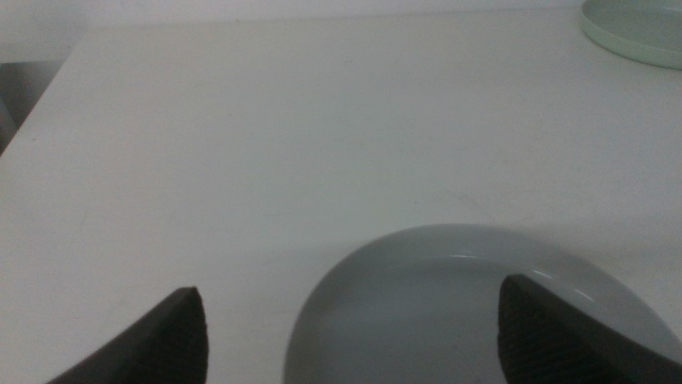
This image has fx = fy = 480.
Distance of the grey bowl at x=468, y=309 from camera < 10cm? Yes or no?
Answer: no
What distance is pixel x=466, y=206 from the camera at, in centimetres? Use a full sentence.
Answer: From the viewpoint of this photo, pixel x=466, y=206 is 31.8cm away.
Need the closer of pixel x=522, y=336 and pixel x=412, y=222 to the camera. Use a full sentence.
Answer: Of pixel x=522, y=336 and pixel x=412, y=222, nearest the camera position is pixel x=522, y=336.
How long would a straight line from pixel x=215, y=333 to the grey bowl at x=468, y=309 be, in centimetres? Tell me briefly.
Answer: Straight-line distance, pixel x=215, y=333 to the grey bowl at x=468, y=309: 13.0cm.
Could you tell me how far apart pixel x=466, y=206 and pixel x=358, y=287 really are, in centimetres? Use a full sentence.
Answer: The distance separating pixel x=466, y=206 and pixel x=358, y=287 is roughly 10.0cm.
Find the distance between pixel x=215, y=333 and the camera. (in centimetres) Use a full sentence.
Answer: From the viewpoint of this photo, pixel x=215, y=333 is 24.5cm away.
